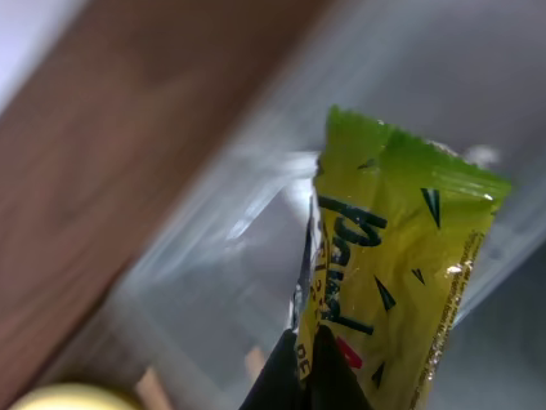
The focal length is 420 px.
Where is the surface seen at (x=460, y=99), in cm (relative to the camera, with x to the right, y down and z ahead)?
(12.8, -7.2, 27.8)

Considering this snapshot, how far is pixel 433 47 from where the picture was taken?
0.926ft

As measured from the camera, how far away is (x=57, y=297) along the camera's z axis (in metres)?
0.363

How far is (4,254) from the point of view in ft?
1.235

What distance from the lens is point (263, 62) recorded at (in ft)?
1.041

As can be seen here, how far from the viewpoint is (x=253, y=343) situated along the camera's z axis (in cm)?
31.7

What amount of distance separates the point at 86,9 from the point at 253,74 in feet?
0.507

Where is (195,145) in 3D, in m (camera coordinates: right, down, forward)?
(-0.060, -0.046, 0.331)

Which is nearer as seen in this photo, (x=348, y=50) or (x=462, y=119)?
(x=462, y=119)

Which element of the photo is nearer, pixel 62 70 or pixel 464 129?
pixel 464 129

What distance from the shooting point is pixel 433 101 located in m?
0.282

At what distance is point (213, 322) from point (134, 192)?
4.78 inches

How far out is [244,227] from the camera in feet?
1.035

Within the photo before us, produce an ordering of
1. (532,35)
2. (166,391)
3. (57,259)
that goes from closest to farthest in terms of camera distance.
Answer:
(532,35), (166,391), (57,259)

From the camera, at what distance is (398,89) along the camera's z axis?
288 mm

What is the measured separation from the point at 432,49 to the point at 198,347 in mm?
279

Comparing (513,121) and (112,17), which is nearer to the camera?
(513,121)

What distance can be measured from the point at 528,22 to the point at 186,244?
290mm

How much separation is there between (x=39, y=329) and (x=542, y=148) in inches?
16.43

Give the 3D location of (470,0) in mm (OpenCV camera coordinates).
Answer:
(135, -139, 276)

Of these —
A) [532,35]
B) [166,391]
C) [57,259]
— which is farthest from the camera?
[57,259]

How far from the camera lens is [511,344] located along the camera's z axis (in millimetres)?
271

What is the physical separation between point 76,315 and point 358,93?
289 millimetres
